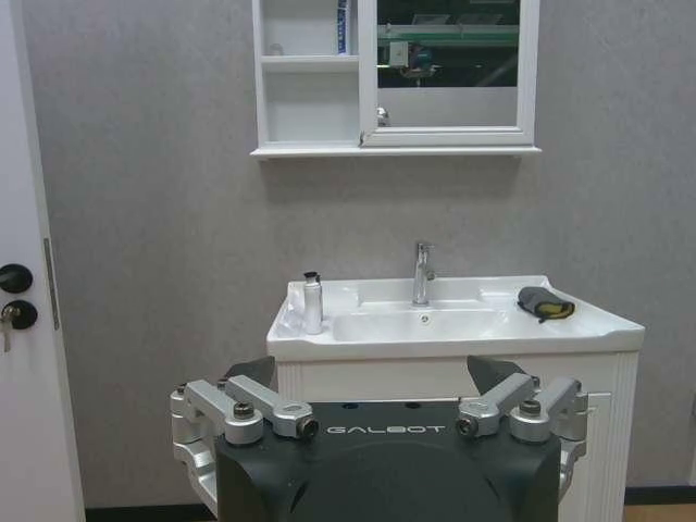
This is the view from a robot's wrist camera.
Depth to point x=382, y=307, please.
1.26 m
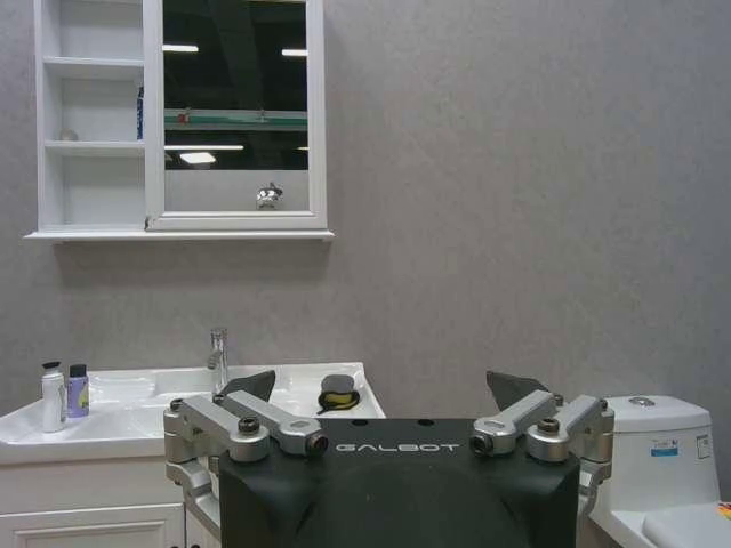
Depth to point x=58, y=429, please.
0.94 m
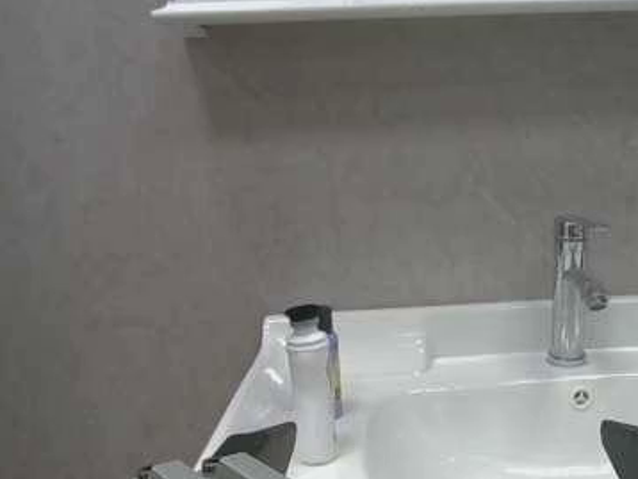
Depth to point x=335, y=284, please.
0.94 m
